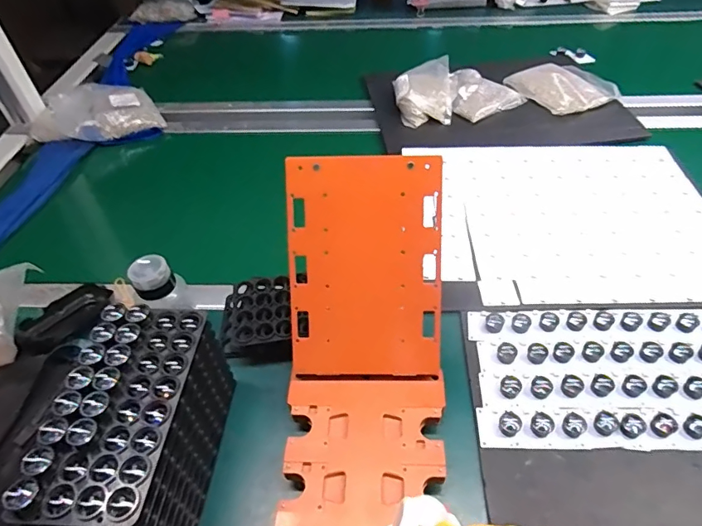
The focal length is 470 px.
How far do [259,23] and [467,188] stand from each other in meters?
0.88

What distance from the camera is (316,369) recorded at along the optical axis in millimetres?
514

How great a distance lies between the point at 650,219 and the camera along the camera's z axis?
2.334ft

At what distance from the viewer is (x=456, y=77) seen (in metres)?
1.00

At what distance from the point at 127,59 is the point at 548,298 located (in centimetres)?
112.1

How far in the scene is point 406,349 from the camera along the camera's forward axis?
0.51m

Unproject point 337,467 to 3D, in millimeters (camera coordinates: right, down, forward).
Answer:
(-13, 202, 460)

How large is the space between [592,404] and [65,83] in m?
1.25

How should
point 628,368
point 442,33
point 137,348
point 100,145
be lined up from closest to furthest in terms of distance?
1. point 137,348
2. point 628,368
3. point 100,145
4. point 442,33

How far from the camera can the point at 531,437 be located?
49.1cm

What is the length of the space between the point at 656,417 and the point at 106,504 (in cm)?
52.7

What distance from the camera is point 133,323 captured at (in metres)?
0.45

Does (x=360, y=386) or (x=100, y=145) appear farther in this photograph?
(x=100, y=145)

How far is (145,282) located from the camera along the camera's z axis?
535 millimetres

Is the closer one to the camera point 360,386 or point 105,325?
point 105,325

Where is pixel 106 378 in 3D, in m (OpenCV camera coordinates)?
(-0.208, 0.099, 0.403)

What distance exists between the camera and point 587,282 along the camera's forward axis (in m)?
0.63

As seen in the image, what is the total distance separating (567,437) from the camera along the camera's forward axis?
1.608 feet

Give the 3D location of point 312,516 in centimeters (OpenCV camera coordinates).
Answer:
(-3.5, 23.4, 43.0)

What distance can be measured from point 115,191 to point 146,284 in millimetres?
494

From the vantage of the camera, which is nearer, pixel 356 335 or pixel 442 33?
pixel 356 335

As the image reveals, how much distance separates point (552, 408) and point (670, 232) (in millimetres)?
377

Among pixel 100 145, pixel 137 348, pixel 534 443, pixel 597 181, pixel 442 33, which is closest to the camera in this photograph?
pixel 137 348
